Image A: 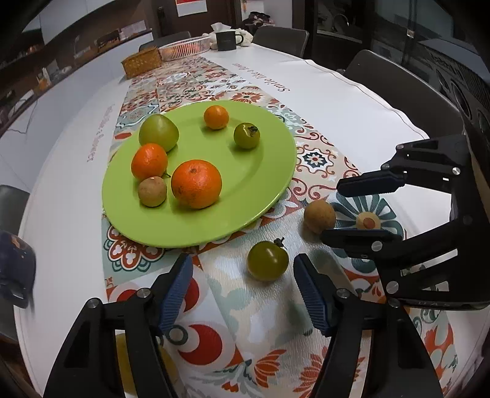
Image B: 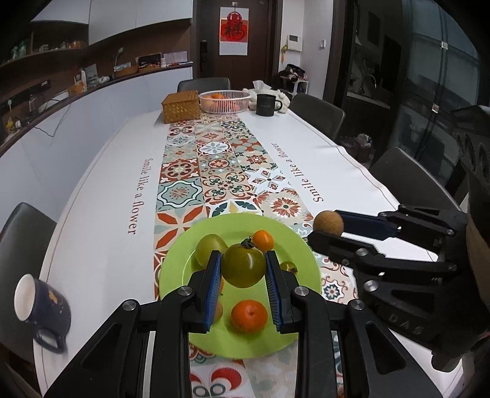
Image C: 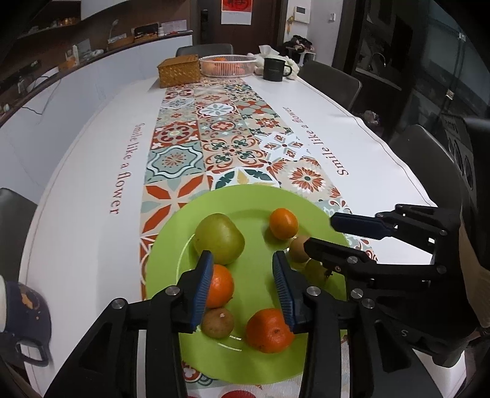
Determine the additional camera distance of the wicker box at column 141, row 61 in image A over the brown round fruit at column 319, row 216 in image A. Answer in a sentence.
With the brown round fruit at column 319, row 216 in image A set to zero depth, the wicker box at column 141, row 61 in image A sits at 0.367 m.
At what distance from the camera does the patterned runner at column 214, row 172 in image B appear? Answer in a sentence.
Looking through the camera, the patterned runner at column 214, row 172 in image B is about 0.433 m away.
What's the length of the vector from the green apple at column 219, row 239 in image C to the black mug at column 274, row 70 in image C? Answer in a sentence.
As the crow flies, the green apple at column 219, row 239 in image C to the black mug at column 274, row 70 in image C is 0.719 m.
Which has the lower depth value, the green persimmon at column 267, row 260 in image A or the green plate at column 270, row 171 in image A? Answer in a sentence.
Between the green persimmon at column 267, row 260 in image A and the green plate at column 270, row 171 in image A, the lens is nearest to the green persimmon.
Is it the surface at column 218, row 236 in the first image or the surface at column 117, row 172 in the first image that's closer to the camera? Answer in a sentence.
For the surface at column 218, row 236 in the first image versus the surface at column 117, row 172 in the first image, closer to the camera is the surface at column 218, row 236 in the first image.
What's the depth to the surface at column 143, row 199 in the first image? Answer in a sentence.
The distance between the lens and the surface at column 143, row 199 in the first image is 0.151 m.
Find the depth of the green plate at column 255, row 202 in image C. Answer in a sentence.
Relative to the camera, the green plate at column 255, row 202 in image C sits at a depth of 0.226 m.
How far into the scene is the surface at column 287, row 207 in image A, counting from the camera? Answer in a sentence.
By my estimate, the surface at column 287, row 207 in image A is 0.163 m from the camera.
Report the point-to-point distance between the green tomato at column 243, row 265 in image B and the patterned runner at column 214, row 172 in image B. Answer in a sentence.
The Euclidean distance from the green tomato at column 243, row 265 in image B to the patterned runner at column 214, row 172 in image B measures 0.359 m.
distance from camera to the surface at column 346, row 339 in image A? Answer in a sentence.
The camera is separated from the surface at column 346, row 339 in image A by 0.046 m.
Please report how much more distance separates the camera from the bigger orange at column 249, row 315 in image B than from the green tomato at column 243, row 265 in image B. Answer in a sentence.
Taking the green tomato at column 243, row 265 in image B as the reference, the bigger orange at column 249, row 315 in image B is farther away by 0.078 m.
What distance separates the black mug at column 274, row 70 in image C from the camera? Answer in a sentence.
The distance between the lens and the black mug at column 274, row 70 in image C is 0.582 m.
